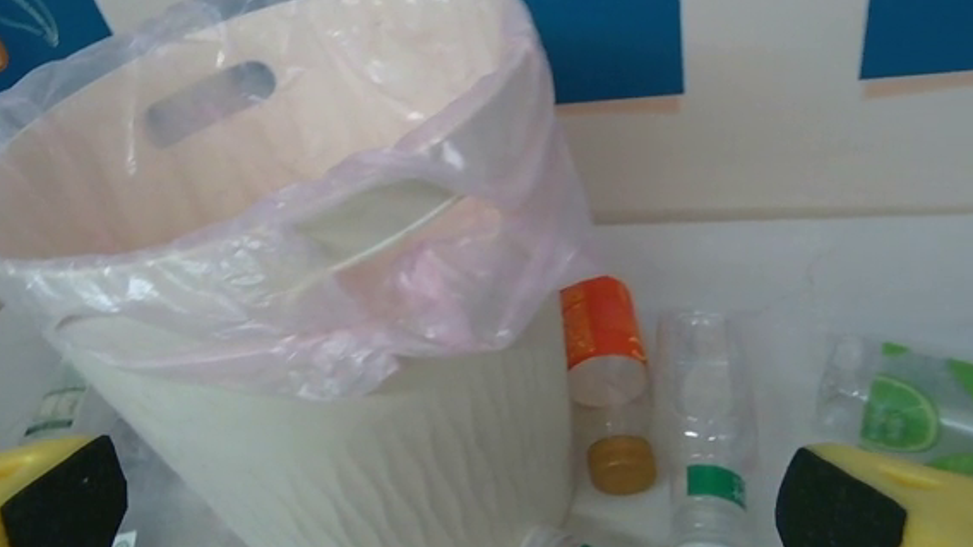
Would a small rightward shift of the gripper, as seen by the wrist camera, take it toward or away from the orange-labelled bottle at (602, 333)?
Toward.

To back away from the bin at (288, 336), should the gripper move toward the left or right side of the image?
Right.

